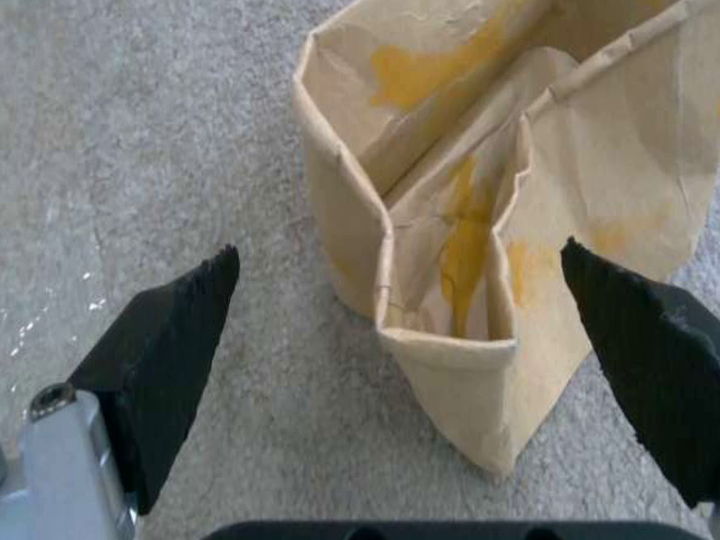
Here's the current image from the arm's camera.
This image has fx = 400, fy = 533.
Query: How far away from the viewer does the spot at [322, 397] sit?
Result: ~163 mm
Query: what's the real distance the spot at [133, 249] to the spot at [559, 170]
Result: ~184 mm
Query: Find the bag and give the pixel.
Result: [485, 129]
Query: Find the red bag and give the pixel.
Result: Not in the image
